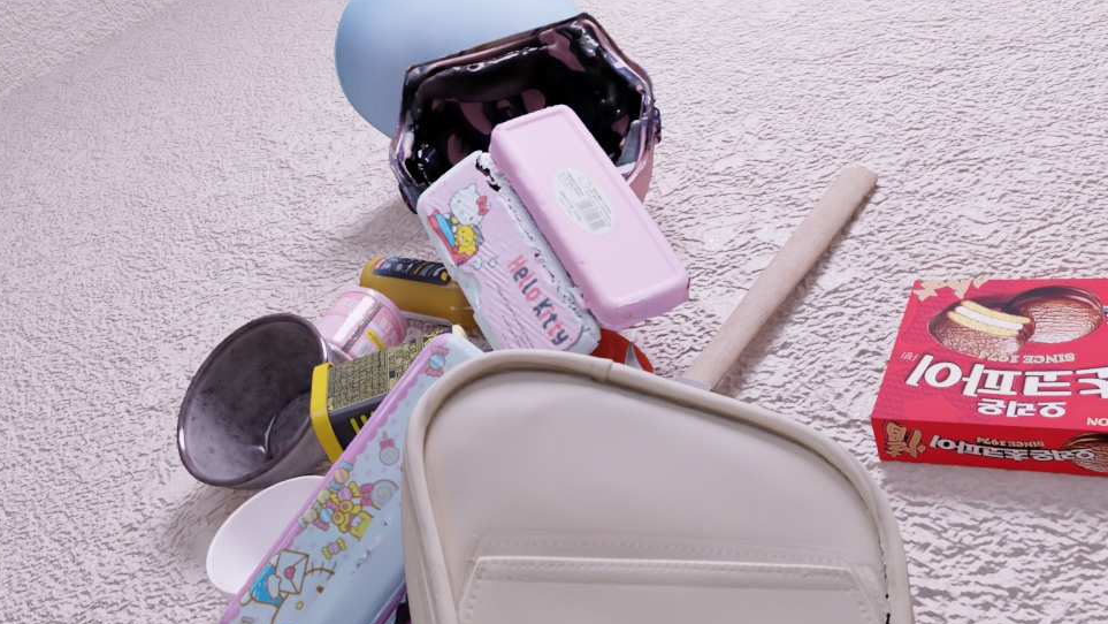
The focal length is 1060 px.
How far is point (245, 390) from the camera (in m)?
0.792
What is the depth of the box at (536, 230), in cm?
77.9
